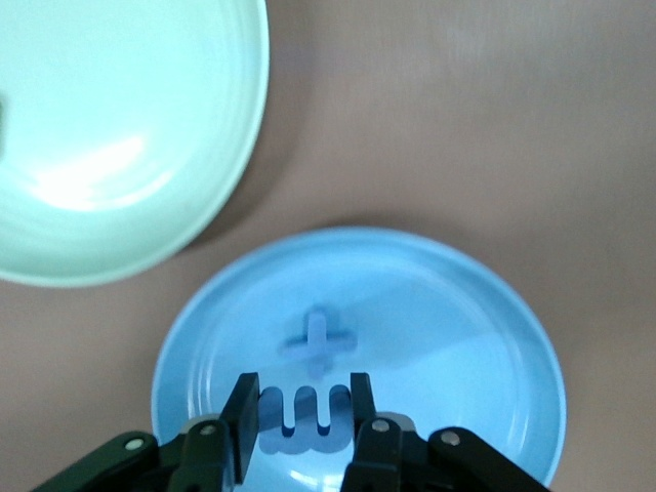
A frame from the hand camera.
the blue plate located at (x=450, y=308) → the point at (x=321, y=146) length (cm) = 9.9
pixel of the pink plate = not visible
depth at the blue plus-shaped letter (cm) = 19.8
